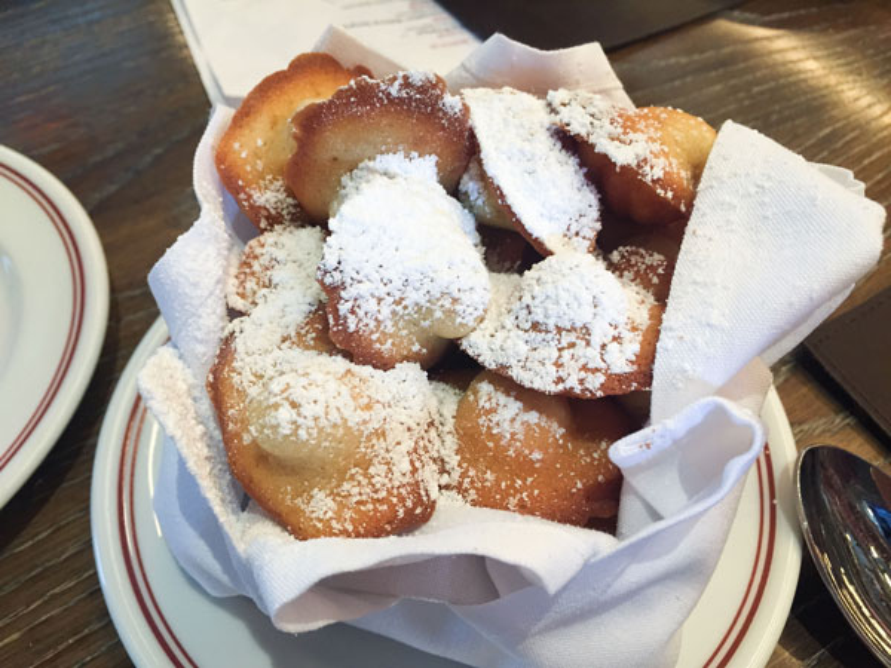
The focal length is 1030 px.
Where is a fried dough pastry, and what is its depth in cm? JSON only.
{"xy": [327, 438], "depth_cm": 23.5}
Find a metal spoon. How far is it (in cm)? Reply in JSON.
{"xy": [850, 538], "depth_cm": 31.1}
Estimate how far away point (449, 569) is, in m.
0.228
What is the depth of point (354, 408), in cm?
23.8
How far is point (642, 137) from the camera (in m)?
0.264
